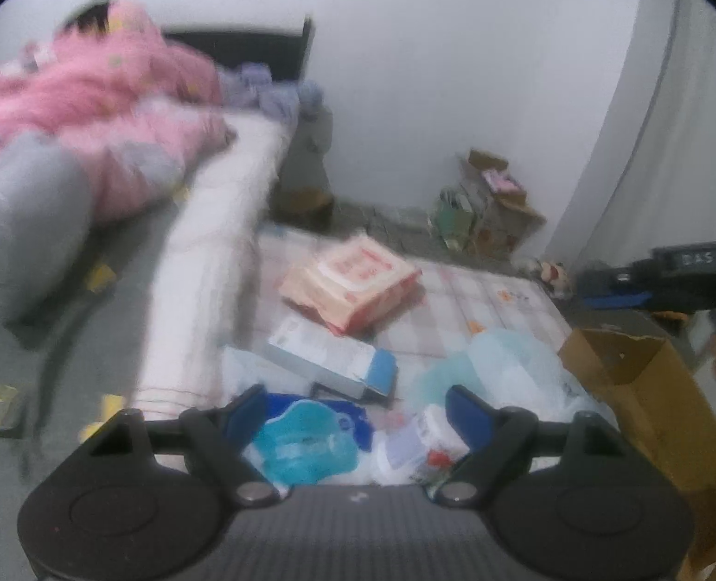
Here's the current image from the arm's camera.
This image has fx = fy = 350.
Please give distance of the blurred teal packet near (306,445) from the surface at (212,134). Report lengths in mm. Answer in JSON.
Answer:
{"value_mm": 795}
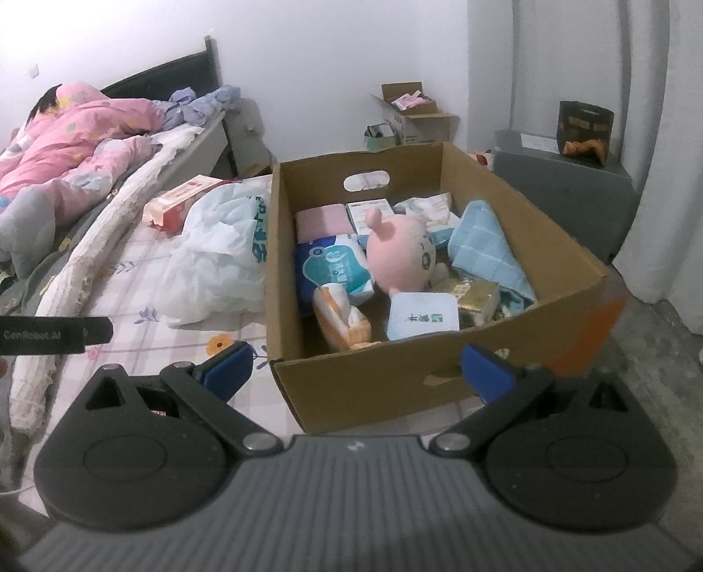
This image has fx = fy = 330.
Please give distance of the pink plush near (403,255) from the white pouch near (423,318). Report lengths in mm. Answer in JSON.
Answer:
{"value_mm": 86}
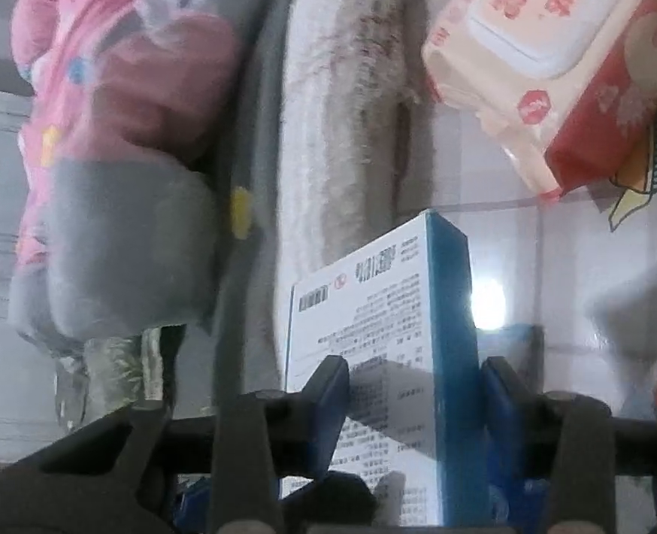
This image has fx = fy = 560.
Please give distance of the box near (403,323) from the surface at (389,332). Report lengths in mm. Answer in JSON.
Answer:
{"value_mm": 5}
